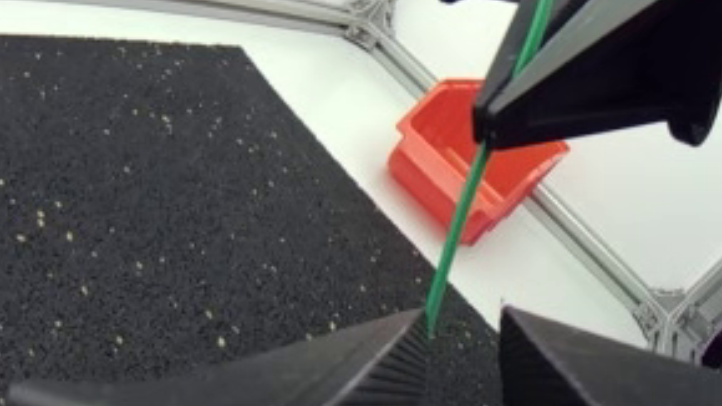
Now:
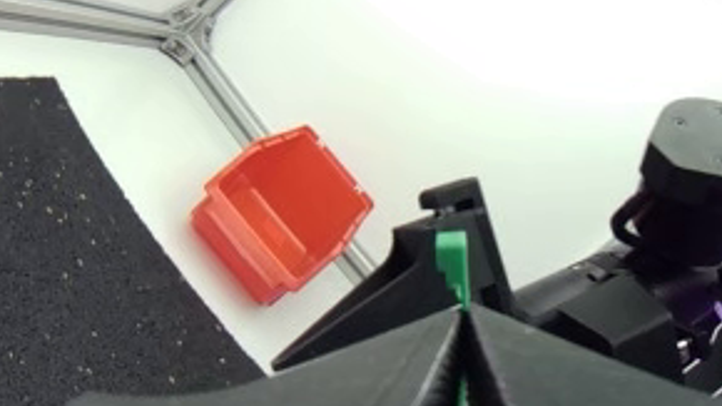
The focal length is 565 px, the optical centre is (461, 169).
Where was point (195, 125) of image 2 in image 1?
[386, 100]
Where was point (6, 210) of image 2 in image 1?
[195, 137]
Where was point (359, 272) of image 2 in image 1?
[555, 218]
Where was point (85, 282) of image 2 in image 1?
[276, 199]
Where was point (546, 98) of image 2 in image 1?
out of view
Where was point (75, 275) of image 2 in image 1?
[266, 193]
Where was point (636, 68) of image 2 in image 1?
out of view
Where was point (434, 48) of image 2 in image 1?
out of view
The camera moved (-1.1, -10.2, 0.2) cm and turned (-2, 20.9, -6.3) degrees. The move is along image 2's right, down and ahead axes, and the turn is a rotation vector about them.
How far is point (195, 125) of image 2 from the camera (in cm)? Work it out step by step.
Match in image 1: (386, 100)
Lens distortion: too large to triangulate
Depth by eye ≈ 72.9 cm
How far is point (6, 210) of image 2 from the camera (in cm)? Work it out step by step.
Match in image 1: (195, 137)
Lens distortion: too large to triangulate
Depth by eye ≈ 31.9 cm
